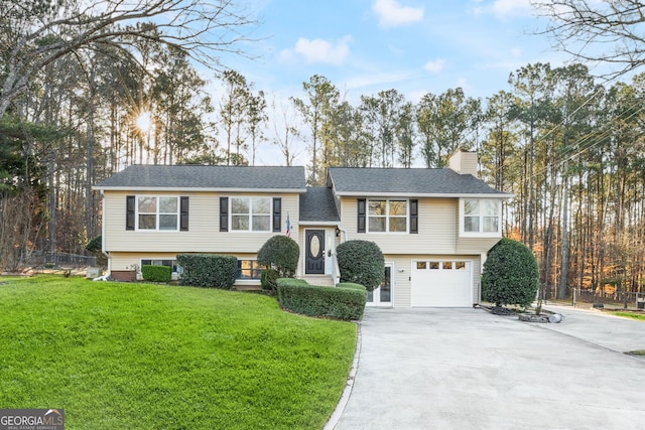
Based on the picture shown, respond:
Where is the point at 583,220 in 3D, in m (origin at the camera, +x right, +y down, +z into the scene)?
(20.52, 0.40, 31.34)

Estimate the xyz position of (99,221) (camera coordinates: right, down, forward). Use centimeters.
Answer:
(-1932, 52, 3444)

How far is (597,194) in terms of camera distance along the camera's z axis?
30.4 m

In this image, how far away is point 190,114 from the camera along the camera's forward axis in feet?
93.6

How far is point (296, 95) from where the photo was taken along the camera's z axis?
28.6 metres

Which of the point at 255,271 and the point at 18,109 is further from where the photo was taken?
the point at 18,109

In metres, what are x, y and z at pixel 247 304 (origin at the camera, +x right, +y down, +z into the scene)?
(-2.06, 2.47, 10.94)

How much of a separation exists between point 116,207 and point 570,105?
25.8m

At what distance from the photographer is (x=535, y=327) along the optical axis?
11.6 meters

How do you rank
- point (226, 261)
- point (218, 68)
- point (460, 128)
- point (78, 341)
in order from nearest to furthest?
point (78, 341) → point (218, 68) → point (226, 261) → point (460, 128)

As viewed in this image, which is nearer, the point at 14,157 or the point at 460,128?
the point at 14,157

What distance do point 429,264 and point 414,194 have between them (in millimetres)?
2964

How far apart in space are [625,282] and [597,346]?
2127 cm

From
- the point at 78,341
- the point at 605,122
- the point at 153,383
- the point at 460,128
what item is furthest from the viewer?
the point at 460,128

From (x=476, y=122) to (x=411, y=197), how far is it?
663 inches

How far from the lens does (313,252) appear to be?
1603 centimetres

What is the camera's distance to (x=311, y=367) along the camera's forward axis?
6570 millimetres

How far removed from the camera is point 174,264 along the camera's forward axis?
15.4 m

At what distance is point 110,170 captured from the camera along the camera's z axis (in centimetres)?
3136

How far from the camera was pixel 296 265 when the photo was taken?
46.1 ft

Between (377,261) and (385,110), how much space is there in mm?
20176

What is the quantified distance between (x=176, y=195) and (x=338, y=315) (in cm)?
826

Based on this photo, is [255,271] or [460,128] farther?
[460,128]
